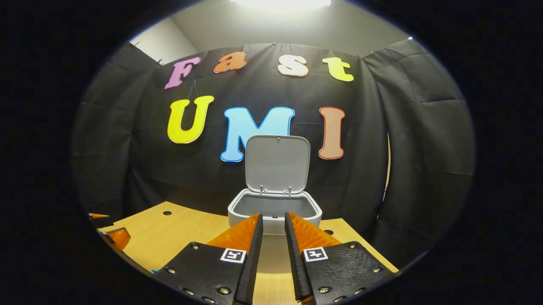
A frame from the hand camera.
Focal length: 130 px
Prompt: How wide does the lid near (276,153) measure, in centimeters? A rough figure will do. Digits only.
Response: 19

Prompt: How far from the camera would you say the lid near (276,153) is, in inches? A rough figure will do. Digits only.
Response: 15

